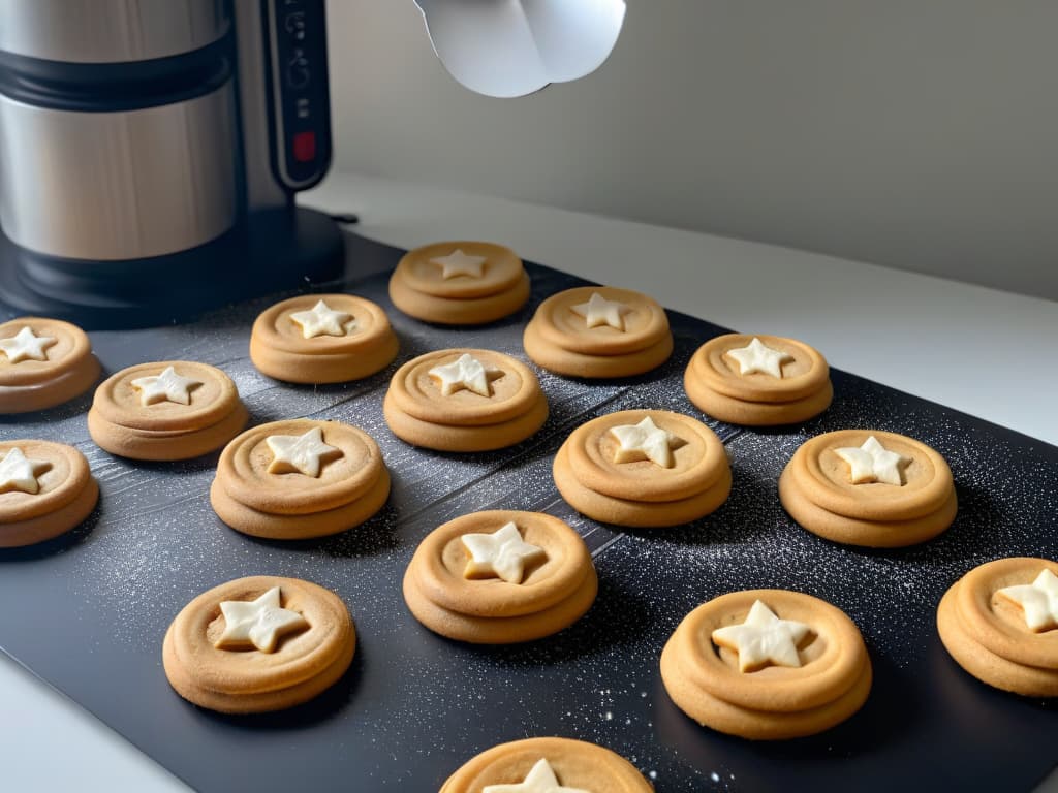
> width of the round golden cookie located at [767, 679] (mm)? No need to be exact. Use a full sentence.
The round golden cookie located at [767, 679] is roughly 64 mm across.
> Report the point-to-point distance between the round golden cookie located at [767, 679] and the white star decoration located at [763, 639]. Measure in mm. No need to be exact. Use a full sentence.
The distance of the round golden cookie located at [767, 679] from the white star decoration located at [763, 639] is about 17 mm.
